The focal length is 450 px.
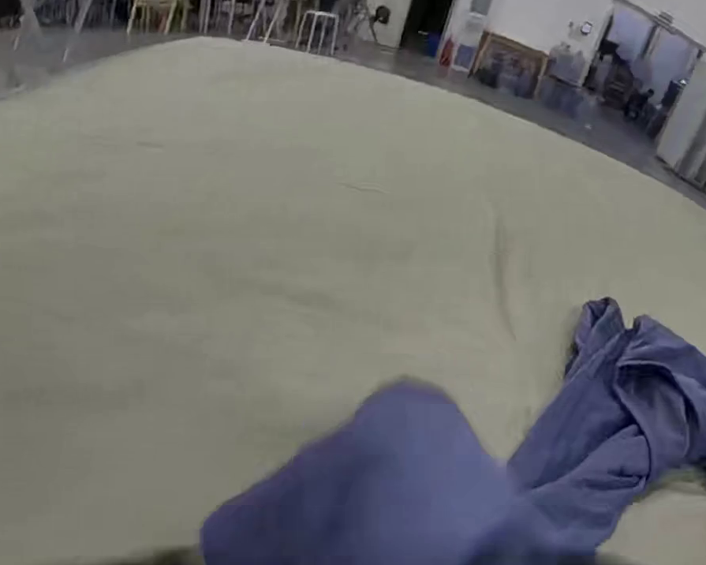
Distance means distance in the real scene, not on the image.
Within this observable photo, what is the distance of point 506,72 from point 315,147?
250.59 inches

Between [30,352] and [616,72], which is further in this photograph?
[616,72]

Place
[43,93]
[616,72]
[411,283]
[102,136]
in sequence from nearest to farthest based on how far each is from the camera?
[411,283] < [102,136] < [43,93] < [616,72]

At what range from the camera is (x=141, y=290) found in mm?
282

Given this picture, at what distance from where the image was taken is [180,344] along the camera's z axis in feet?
0.830

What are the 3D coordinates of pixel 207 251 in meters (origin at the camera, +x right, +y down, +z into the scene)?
(-0.110, -0.026, 0.332)

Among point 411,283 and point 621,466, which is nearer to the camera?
point 621,466

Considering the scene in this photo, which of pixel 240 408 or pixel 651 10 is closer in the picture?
pixel 240 408

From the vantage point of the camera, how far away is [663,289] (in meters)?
0.502

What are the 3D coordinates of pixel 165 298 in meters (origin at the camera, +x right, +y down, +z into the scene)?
(-0.124, 0.008, 0.281)

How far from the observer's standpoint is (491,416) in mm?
261

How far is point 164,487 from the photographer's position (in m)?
0.181

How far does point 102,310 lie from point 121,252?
66 millimetres

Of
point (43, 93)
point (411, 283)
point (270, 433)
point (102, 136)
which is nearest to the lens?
point (270, 433)

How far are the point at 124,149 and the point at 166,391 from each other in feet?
1.157

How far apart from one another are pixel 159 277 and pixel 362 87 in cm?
78.7

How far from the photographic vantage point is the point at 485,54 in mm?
5790

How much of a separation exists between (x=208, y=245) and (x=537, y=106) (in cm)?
641.2

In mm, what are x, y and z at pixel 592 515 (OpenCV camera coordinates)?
(109, 103, 164)

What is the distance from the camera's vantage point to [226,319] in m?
0.277

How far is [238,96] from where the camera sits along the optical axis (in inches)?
27.31

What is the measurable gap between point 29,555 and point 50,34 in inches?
255.90

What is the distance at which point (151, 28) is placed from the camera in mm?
4612
